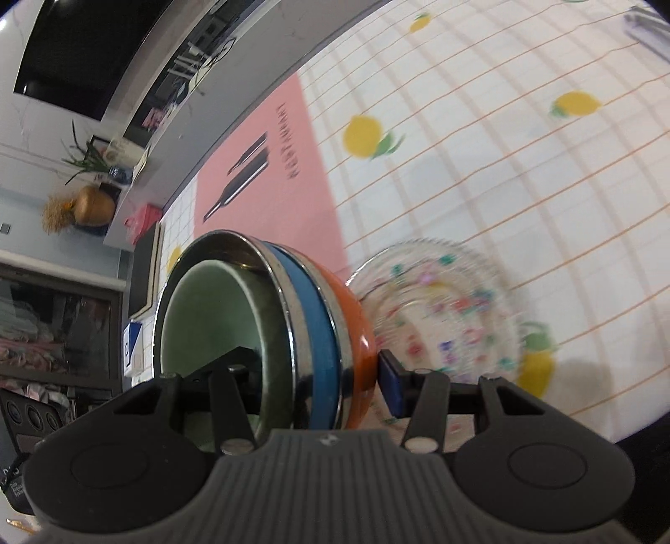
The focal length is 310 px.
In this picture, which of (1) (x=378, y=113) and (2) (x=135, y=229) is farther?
(2) (x=135, y=229)

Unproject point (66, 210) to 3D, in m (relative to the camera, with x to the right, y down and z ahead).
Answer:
(-1.991, -0.540, 1.684)

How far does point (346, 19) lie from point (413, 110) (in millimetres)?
1234

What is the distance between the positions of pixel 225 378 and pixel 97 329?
10.070 feet

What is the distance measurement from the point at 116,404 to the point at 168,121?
1.751m

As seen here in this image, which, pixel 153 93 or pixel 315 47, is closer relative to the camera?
pixel 315 47

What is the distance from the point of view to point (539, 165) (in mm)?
169

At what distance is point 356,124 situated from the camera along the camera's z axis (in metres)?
0.287

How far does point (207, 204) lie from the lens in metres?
0.471

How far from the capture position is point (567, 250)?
151mm

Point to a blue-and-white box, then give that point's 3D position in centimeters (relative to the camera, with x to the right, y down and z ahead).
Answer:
(133, 352), at (-44.5, 15.8, 59.3)

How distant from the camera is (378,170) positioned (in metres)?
0.259

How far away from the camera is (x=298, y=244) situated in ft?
1.000

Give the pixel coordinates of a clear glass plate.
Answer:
[444, 327]

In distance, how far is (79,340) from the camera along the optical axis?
2.099m

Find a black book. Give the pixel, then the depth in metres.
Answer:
[145, 272], 0.571 metres

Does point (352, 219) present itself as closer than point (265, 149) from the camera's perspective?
Yes

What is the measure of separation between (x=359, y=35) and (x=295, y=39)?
105.8 cm

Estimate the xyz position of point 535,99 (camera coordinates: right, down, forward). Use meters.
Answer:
(0.157, -0.140, 0.172)

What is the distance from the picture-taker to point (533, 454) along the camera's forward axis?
4.8 cm
